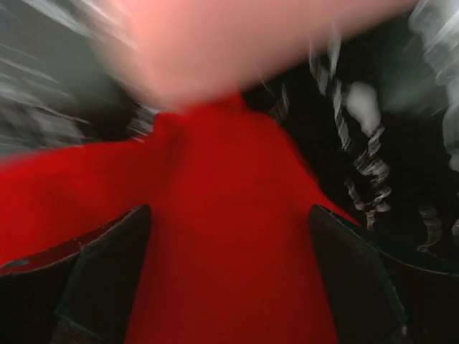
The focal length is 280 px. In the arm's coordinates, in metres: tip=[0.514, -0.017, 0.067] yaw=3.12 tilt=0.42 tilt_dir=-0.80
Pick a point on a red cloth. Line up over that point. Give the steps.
Red cloth: pixel (232, 276)
Spot straight below the gripper: (231, 206)
Gap right in the picture ≈ 0.009 m
Gap up in the picture ≈ -0.016 m
Picture right, in the arm's axes = (cos(yaw), sin(yaw)) = (cos(3.12), sin(3.12)) = (-1.000, 0.022)
Picture up, in the arm's axes = (-sin(yaw), cos(yaw)) = (-0.022, -1.000)
Move = gap right × picture right + gap up × picture up = 0.009 × (-1.000, 0.022) + (-0.016) × (-0.022, -1.000) = (-0.009, 0.016) m
Goal = tip + move = (0.514, -0.017) + (-0.009, 0.016) = (0.505, -0.001) m
Distance to move = √((-0.009)² + 0.016²) = 0.018 m
Lined up before moving (within 0.02 m)? 0.018 < 0.02, so yes
